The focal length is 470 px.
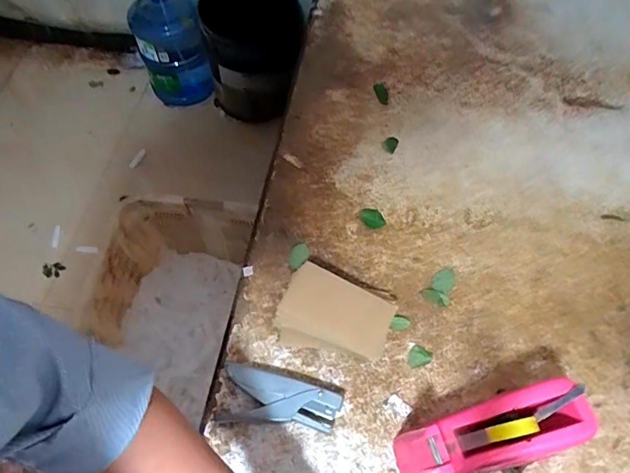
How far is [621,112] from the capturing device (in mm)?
861

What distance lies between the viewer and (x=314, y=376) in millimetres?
616

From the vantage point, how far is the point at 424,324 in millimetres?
653

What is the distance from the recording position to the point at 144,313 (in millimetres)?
1302

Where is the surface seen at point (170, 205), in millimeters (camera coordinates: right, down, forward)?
(-384, -83, 1253)

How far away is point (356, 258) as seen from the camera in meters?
0.699

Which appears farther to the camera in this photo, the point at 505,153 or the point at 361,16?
the point at 361,16

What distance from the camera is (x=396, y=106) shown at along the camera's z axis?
85.6cm

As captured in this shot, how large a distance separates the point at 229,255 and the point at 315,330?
858 millimetres

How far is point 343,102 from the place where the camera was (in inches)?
33.55

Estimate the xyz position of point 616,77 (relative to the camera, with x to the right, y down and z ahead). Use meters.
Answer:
(0.577, -0.304, 0.903)

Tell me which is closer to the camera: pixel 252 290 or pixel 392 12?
pixel 252 290

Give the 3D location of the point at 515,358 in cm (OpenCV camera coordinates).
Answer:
(26.9, 16.4, 63.3)

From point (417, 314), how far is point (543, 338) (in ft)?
0.570

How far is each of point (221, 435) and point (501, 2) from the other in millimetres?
1018

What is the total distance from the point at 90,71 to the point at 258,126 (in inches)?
24.47

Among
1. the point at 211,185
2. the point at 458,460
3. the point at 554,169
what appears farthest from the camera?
the point at 211,185

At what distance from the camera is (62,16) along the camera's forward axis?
1.443 m

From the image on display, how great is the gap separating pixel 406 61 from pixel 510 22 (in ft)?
0.853

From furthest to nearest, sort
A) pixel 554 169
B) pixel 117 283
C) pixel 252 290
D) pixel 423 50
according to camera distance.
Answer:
pixel 117 283 > pixel 423 50 > pixel 554 169 > pixel 252 290

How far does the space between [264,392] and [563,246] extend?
0.494 meters

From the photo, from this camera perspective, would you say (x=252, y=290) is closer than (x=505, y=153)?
Yes

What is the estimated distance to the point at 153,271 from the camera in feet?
4.534
